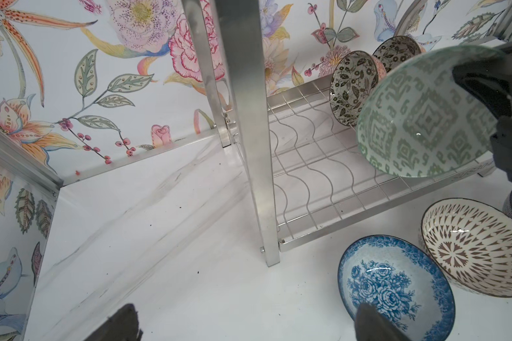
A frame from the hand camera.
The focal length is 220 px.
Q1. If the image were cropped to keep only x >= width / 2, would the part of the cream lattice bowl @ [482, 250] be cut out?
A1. no

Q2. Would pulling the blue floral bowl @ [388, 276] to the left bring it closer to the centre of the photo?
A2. yes

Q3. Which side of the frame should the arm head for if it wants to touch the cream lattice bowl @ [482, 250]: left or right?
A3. right

